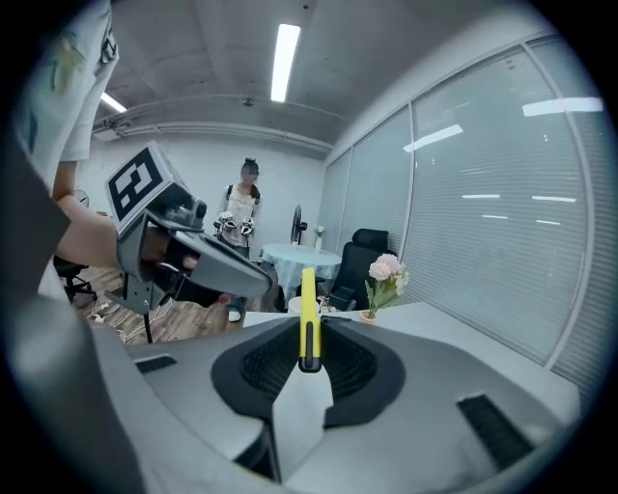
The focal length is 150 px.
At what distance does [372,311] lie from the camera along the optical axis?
370mm

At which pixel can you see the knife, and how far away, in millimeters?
(307, 304), 122 millimeters

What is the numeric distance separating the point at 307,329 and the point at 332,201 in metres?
2.54

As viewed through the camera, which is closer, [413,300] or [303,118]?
[413,300]

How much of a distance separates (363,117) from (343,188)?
1110 mm

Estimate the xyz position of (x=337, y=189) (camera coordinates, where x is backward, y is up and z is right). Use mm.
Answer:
(-2339, 918, 477)

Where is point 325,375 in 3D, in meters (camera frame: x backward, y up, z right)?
(-0.284, -0.324, 0.041)

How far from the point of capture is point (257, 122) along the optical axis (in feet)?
8.39

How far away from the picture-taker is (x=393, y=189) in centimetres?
115.4

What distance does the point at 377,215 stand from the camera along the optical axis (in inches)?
53.51

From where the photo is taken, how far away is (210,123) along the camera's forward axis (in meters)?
2.10

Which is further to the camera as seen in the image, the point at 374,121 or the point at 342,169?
the point at 342,169

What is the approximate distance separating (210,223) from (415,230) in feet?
11.55

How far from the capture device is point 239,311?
1.51 meters

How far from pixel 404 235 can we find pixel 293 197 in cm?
254.8

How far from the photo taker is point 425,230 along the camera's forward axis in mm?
835

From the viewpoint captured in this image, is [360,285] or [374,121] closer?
[360,285]

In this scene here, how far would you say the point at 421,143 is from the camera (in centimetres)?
82.9
